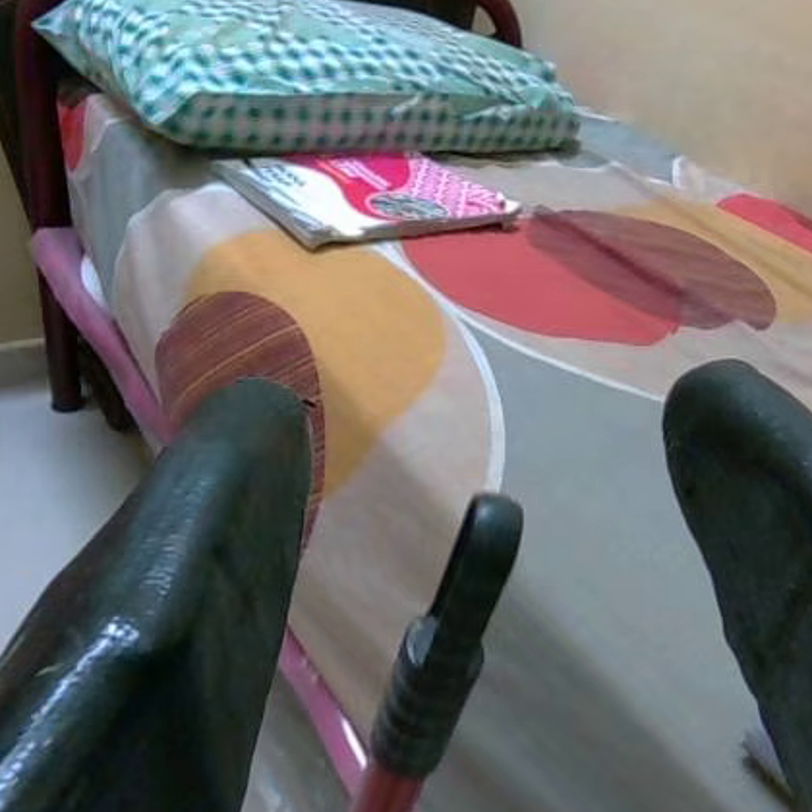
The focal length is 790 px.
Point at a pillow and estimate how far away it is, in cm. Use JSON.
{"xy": [248, 70], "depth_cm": 80.7}
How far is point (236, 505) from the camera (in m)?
0.07
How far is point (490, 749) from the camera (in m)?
0.46
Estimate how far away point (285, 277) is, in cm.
66.6
